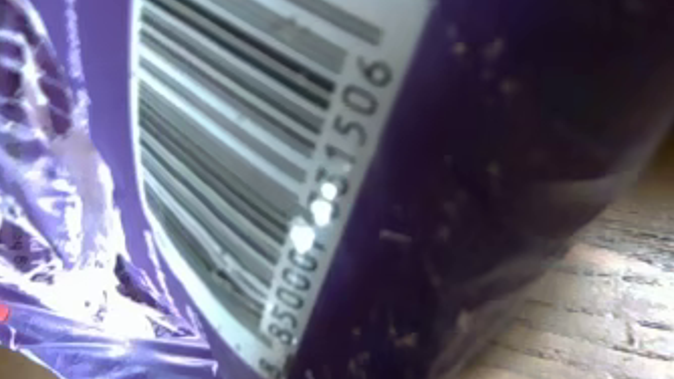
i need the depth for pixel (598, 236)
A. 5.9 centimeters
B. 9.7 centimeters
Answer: B
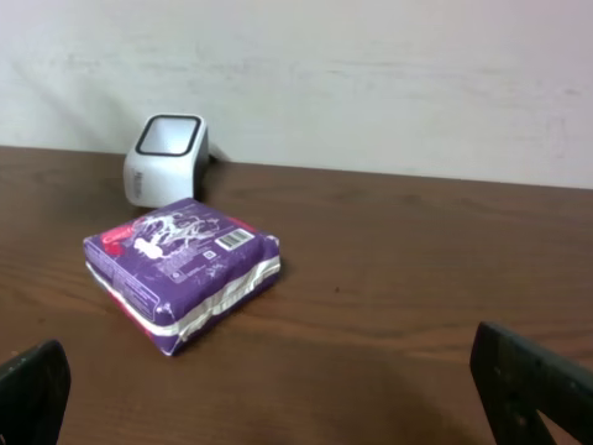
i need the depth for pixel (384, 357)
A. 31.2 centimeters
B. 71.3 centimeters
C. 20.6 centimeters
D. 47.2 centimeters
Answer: A
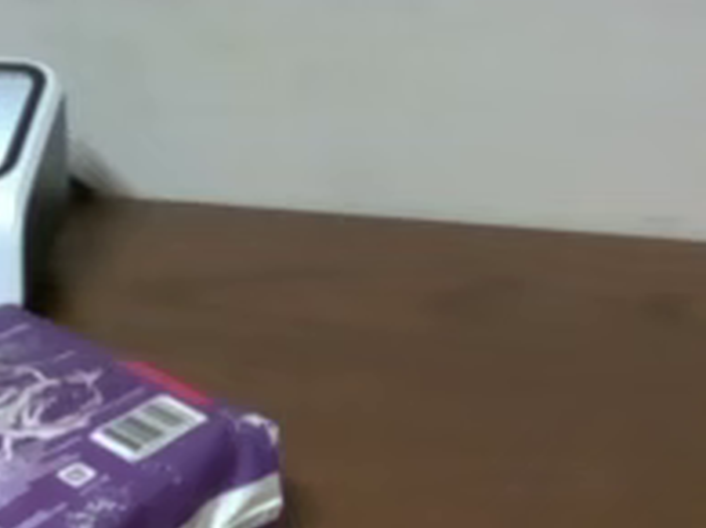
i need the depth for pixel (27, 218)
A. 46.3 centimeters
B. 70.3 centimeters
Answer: A
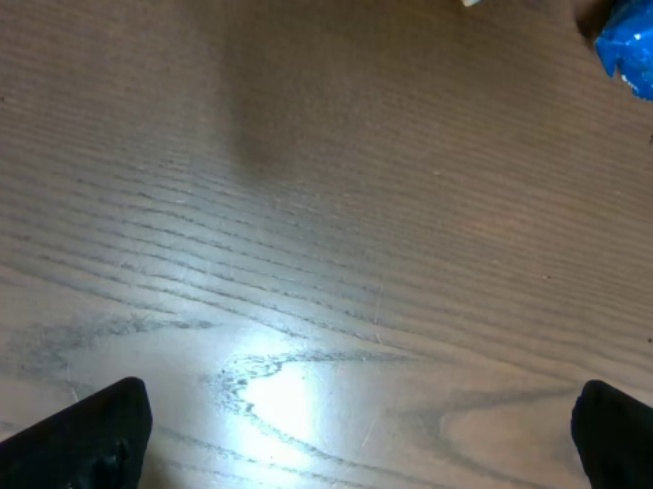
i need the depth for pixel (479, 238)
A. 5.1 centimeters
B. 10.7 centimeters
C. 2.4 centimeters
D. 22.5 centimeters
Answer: D
